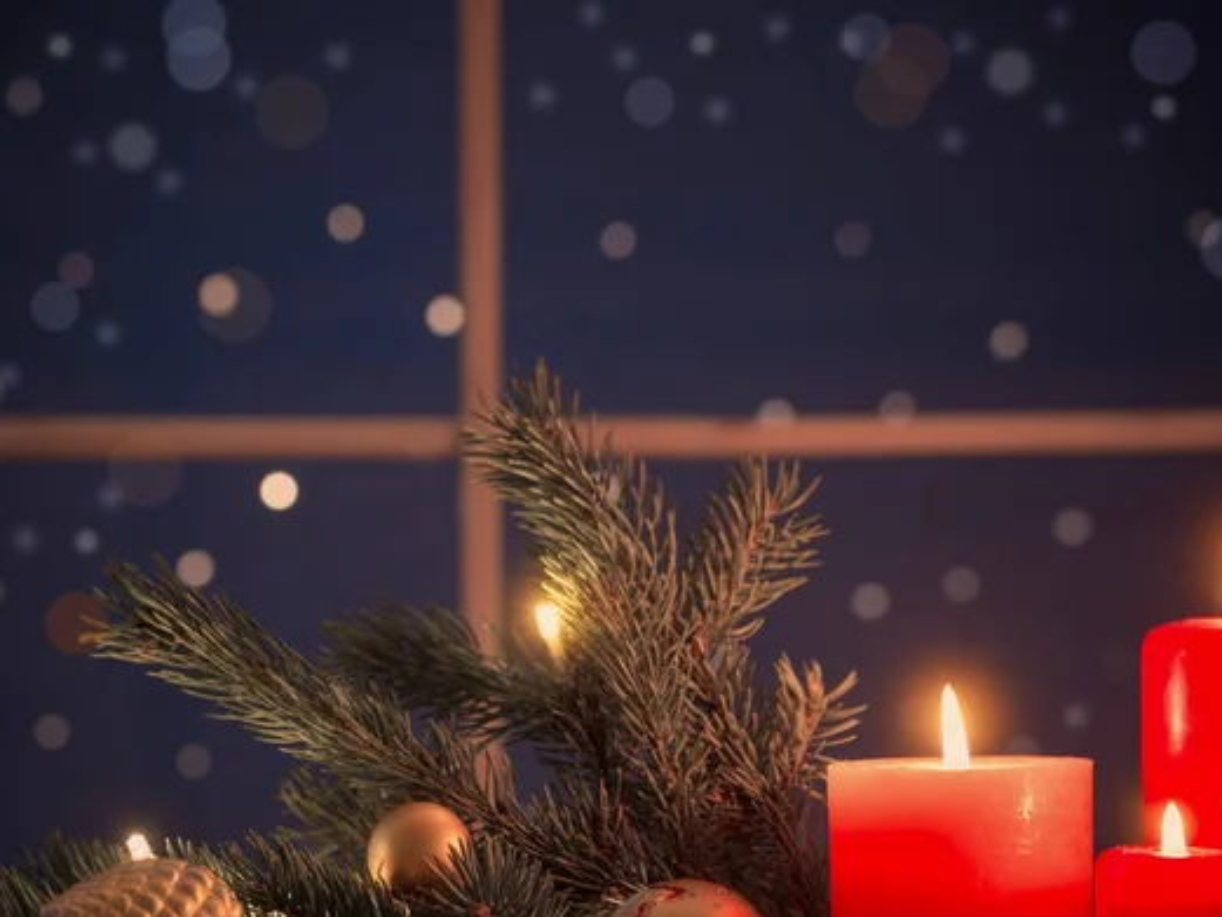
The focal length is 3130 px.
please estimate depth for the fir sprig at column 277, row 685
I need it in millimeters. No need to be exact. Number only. 1066
